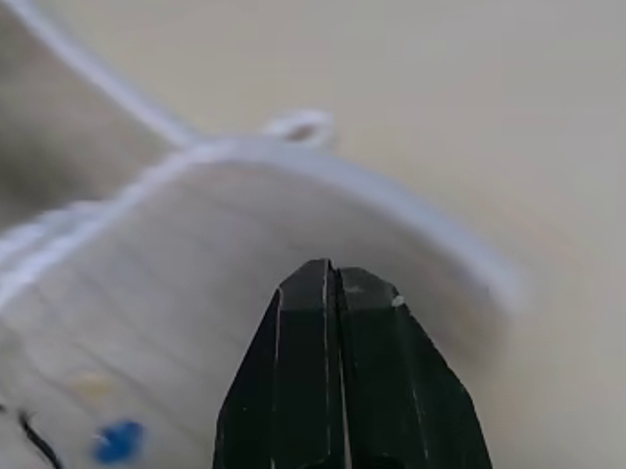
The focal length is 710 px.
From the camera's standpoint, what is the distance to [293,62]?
0.258 meters

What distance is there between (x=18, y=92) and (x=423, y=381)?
8.83 inches

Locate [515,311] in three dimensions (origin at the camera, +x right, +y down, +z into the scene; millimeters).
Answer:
(51, 20, 186)

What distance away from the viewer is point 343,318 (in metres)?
0.111

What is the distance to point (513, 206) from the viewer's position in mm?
209

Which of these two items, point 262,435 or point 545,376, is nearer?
point 262,435

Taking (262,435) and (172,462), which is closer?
(262,435)

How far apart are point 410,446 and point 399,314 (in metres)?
0.028

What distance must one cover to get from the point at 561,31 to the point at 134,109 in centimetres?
15.2

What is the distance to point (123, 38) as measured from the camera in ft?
0.907

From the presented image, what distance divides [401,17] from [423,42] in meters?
0.017

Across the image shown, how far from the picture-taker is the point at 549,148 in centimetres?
22.2

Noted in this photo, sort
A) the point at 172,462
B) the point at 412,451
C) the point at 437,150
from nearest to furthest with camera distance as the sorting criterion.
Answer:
the point at 412,451 < the point at 172,462 < the point at 437,150

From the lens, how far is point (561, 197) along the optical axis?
21.0 cm

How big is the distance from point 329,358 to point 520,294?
103 mm

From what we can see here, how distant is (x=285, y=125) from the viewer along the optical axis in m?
0.236

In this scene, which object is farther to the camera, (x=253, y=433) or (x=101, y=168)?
(x=101, y=168)

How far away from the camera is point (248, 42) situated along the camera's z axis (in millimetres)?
268

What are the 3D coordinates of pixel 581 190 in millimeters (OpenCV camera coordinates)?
(76, -13, 211)

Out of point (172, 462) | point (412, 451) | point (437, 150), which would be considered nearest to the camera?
point (412, 451)

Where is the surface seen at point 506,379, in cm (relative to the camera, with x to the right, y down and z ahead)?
(4.6, 3.5, 17.6)

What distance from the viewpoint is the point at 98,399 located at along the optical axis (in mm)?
165

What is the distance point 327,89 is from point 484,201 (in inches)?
2.76
